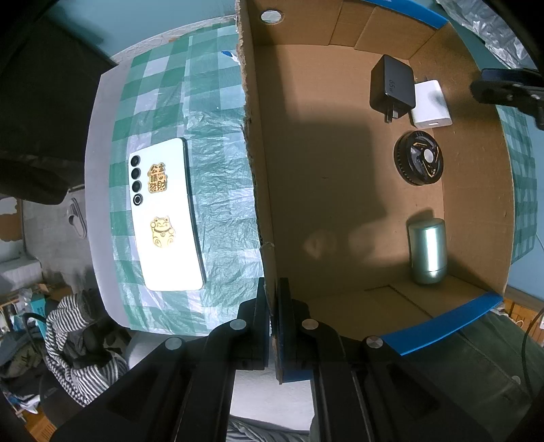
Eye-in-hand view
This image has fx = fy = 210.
- If I drew a straight line from the spot at (288, 301) to the spot at (137, 215), how long would it be? Give it in inches. Just the number.
= 7.6
- Determine the additional camera distance of the spot at (236, 247) over the spot at (288, 301). Give it in inches. Just the number.
= 4.2
- distance the spot at (236, 247) and the spot at (279, 237)
Give it in inches. Just the number.
= 1.7
- The spot at (279, 237) — depth? Give it in inches. Just the number.
= 7.9
